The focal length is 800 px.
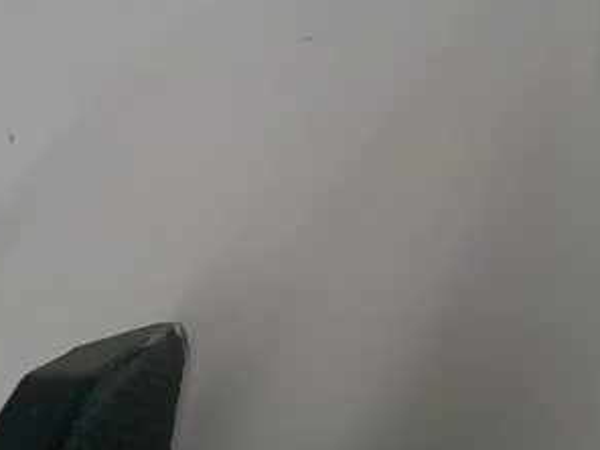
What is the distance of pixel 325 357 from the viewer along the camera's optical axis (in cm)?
10.3

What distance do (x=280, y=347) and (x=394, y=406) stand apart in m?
0.02

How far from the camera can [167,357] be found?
0.09m

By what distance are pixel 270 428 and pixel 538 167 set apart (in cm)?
5.0

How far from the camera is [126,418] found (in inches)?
3.28

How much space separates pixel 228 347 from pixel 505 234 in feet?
0.13

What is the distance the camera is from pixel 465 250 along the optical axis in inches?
4.14

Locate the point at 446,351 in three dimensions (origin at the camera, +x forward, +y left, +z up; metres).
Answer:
(0.100, -0.019, -0.016)

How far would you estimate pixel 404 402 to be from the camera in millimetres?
99

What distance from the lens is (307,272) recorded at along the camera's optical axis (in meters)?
0.11

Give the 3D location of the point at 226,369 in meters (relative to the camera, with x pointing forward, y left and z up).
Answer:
(0.105, 0.009, -0.019)

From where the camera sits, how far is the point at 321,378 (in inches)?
4.01

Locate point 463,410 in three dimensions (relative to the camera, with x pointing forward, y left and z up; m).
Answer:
(0.097, -0.020, -0.023)

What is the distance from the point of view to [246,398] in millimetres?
103

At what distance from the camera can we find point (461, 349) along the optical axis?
100 mm
